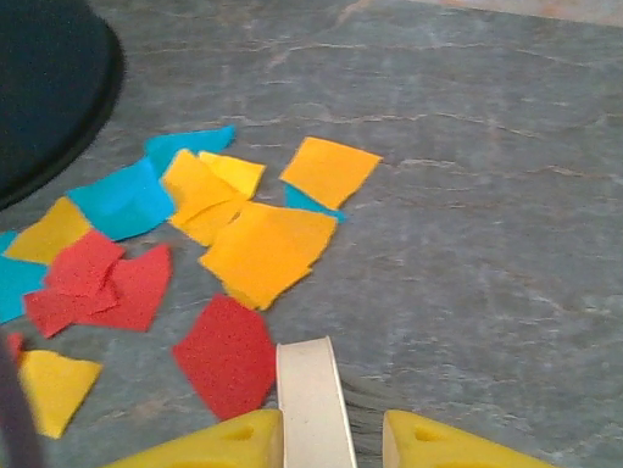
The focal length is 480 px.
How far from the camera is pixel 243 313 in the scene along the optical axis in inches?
10.57

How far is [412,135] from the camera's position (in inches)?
12.25

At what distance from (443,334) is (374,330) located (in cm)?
3.6

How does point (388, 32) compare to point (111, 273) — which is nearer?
point (111, 273)

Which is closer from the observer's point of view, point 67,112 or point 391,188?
point 391,188

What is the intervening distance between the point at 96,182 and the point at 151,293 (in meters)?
0.101

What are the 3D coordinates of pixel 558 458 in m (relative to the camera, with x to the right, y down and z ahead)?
(0.114, 0.104, 0.209)

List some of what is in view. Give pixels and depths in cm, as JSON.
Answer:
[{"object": "white handle", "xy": [315, 410], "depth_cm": 15.9}, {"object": "table", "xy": [524, 271], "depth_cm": 25.4}]

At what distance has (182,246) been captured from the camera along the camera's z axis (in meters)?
0.299

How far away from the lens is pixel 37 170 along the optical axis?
1.100ft

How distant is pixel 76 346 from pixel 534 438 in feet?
0.823

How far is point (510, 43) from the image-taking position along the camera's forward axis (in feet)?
1.106

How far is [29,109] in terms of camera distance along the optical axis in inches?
12.36

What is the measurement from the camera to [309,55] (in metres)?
0.363

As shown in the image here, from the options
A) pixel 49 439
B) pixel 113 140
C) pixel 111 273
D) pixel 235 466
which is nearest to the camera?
pixel 235 466

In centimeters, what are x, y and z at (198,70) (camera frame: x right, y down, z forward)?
(-8.7, -12.6, 37.5)

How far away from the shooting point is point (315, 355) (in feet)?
0.578

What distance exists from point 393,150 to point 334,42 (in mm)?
114
